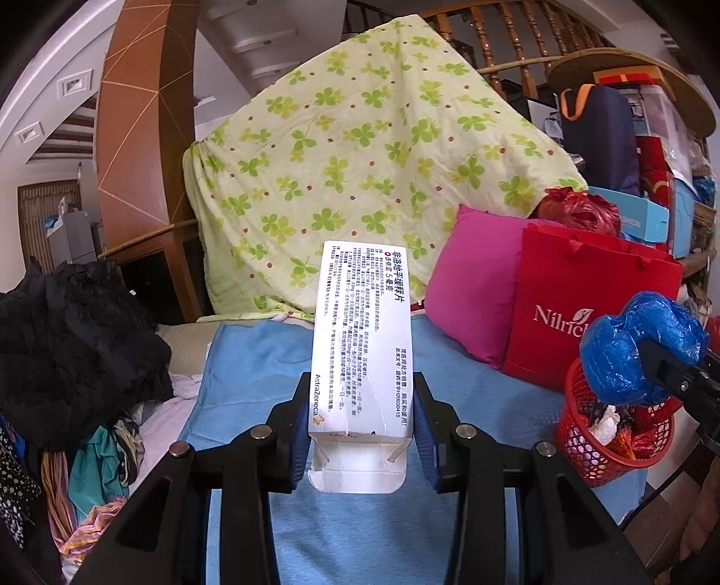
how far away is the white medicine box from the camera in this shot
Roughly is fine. 11 cm
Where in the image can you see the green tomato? Not in the image
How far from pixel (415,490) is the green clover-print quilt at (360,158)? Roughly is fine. 109 cm
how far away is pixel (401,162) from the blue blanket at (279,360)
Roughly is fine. 85 cm
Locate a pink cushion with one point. (473,293)
